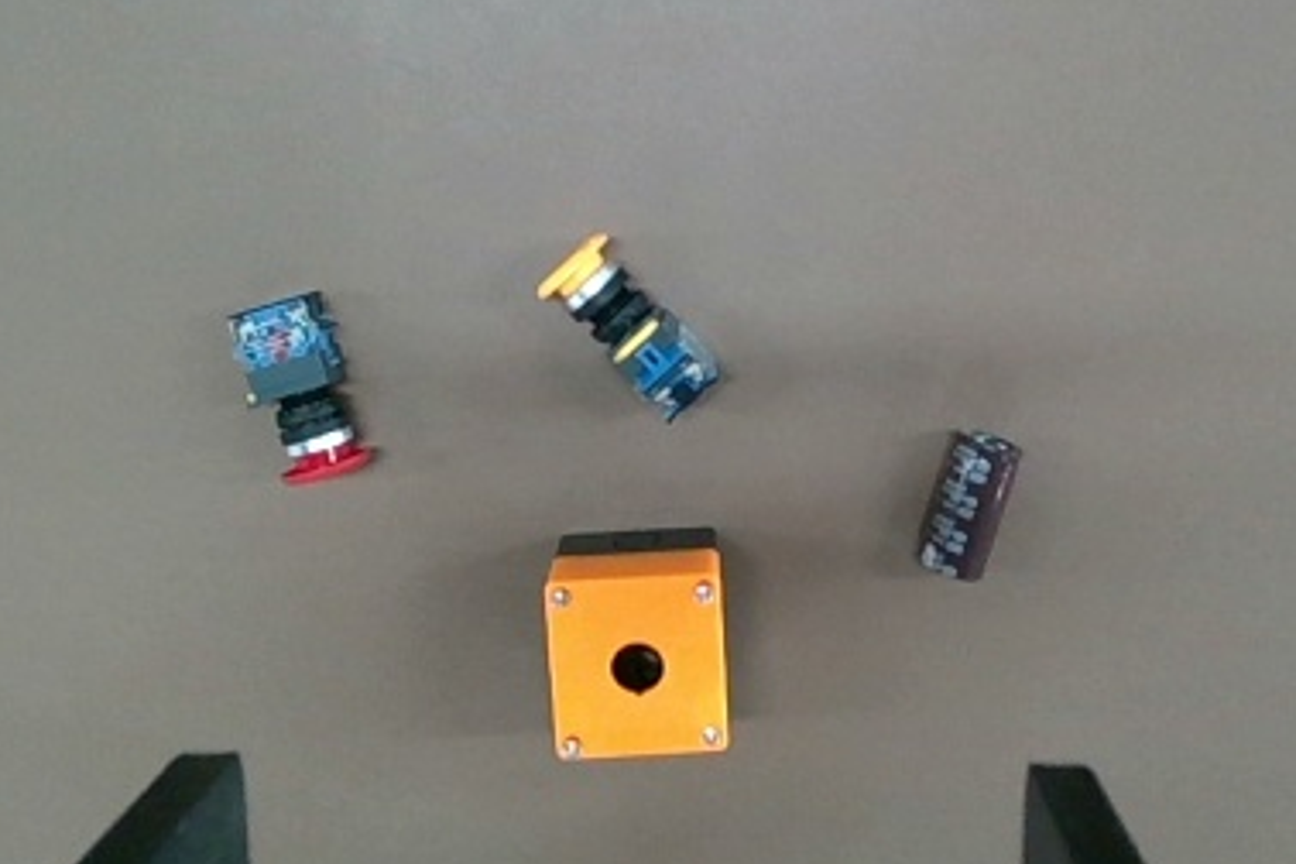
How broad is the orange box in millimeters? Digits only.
71
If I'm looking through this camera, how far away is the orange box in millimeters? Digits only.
541
